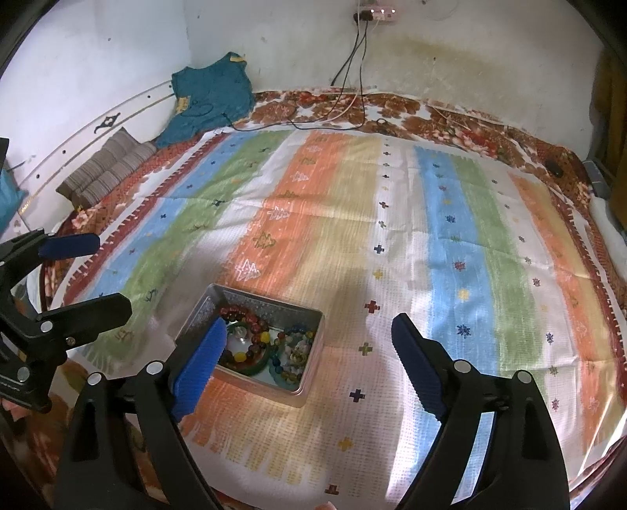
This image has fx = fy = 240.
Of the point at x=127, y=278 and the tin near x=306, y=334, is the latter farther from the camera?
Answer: nope
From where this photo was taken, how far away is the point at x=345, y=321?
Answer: 0.293 metres
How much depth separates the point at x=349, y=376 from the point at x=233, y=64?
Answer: 0.598 metres
